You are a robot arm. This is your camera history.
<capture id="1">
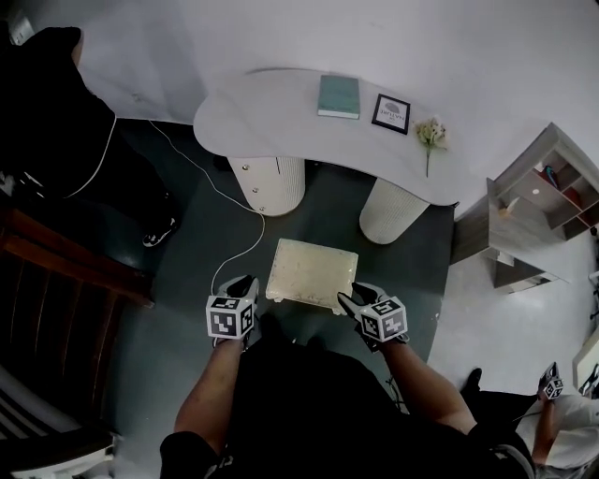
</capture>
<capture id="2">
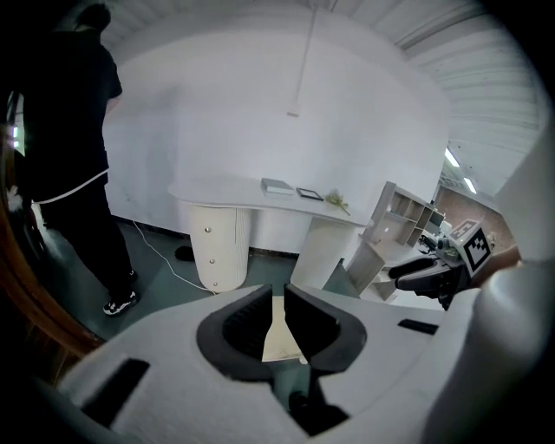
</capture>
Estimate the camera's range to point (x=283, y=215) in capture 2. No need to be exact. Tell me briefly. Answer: Estimated at 1.18 m.
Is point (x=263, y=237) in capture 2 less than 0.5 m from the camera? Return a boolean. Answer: False
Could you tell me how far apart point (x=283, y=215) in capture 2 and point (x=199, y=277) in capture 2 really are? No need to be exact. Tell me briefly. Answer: ~0.91 m
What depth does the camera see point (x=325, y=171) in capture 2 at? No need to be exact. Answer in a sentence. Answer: I'd say 1.01 m.
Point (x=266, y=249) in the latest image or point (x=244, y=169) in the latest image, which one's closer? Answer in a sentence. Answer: Point (x=244, y=169) in the latest image sits closer.
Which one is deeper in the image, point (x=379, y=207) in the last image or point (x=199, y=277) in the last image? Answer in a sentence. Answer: Point (x=379, y=207) in the last image sits farther back.
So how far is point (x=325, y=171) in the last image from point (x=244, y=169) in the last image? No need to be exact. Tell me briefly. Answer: Estimated: 0.66 m.
